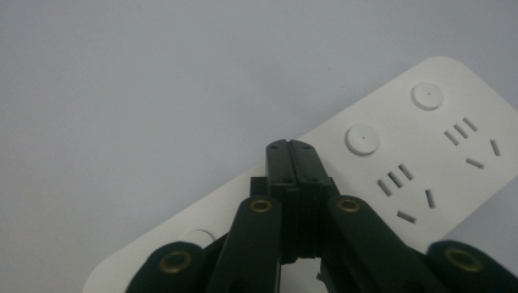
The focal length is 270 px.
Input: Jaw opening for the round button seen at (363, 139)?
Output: 1.5 centimetres
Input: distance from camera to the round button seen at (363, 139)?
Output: 11.8 centimetres
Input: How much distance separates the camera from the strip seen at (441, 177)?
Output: 11.3 centimetres
